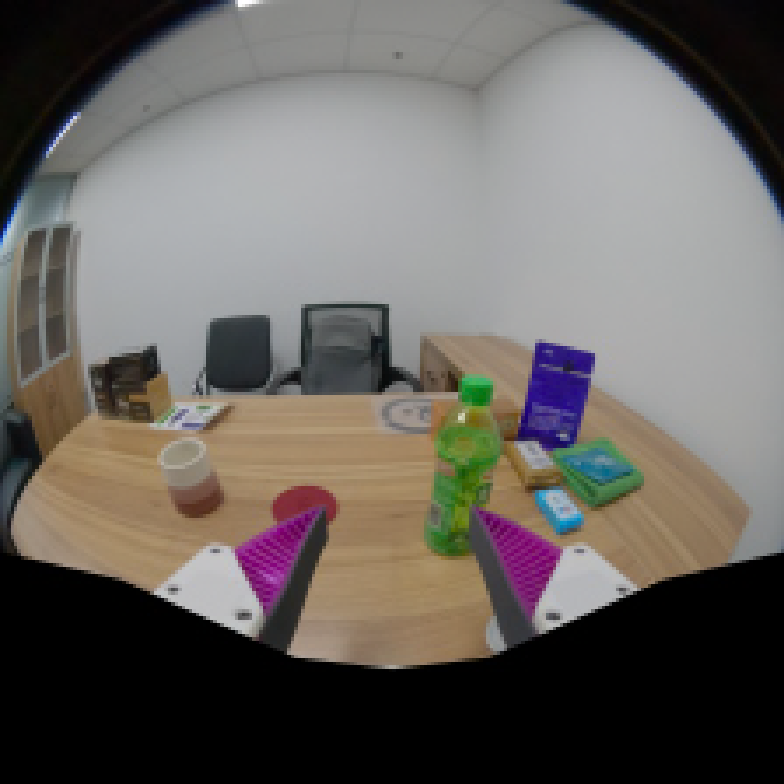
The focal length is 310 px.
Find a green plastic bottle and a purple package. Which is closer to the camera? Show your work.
Green plastic bottle: at (470, 446), depth ≈ 24.8 cm
Purple package: at (558, 386), depth ≈ 49.1 cm
Comparison: 24.8 < 49.1
Closer: green plastic bottle
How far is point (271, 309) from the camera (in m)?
1.671
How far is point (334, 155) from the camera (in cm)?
136.9
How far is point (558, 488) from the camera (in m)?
0.413
